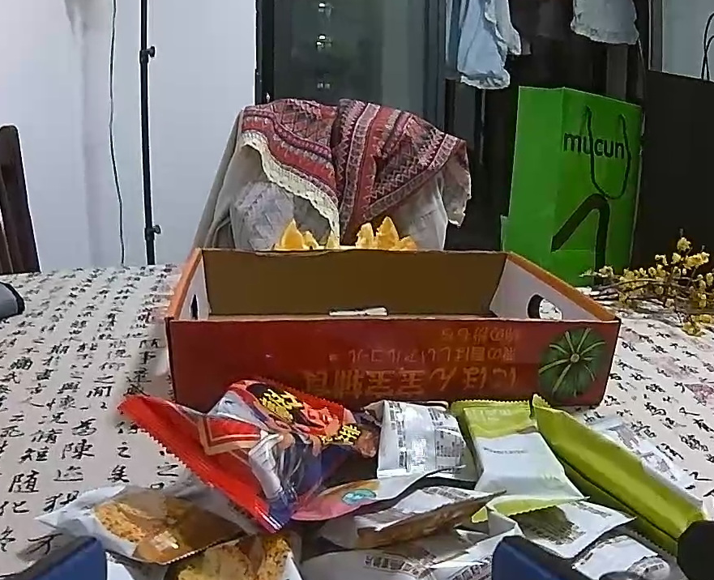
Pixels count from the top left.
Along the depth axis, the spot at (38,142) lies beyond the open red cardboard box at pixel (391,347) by 1.02m.
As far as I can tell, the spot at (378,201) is 1.36m from the camera.
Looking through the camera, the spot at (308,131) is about 1.38m away.
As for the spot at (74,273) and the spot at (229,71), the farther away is the spot at (229,71).
